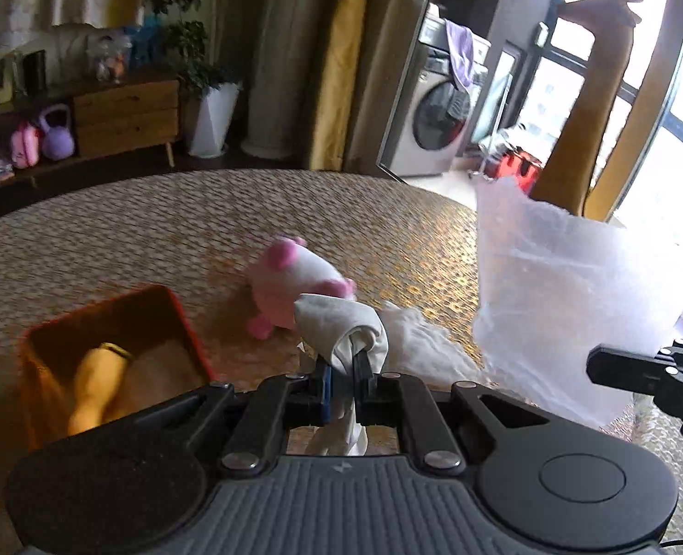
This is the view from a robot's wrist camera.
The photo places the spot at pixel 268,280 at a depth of 1.2ft.
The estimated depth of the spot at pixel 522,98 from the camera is 7.5ft.
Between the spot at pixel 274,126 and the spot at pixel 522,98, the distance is 6.8ft.
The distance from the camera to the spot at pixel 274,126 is 5.4ft.
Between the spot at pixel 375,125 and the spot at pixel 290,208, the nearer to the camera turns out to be the spot at pixel 290,208.
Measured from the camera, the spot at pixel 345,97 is 4.9ft away.
